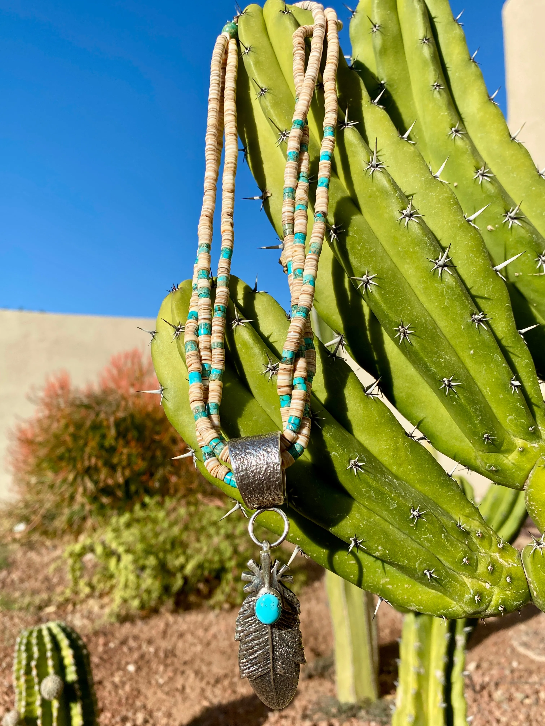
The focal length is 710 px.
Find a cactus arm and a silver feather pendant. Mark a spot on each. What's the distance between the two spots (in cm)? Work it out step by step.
Cactus arm: pixel (375, 498), depth ≈ 32.7 cm
Silver feather pendant: pixel (269, 632), depth ≈ 30.9 cm
Offset across the image ≈ 7.3 cm
Depth offset = 32.7 − 30.9 = 1.8 cm
Distance = √(offset across the image² + depth offset²) = √(7.3² + 1.8²) = 7.5 cm
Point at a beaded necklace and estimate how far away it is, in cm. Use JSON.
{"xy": [296, 362], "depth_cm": 32.2}
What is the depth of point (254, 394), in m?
0.338
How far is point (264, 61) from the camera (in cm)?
37.9
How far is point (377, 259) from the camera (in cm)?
35.1
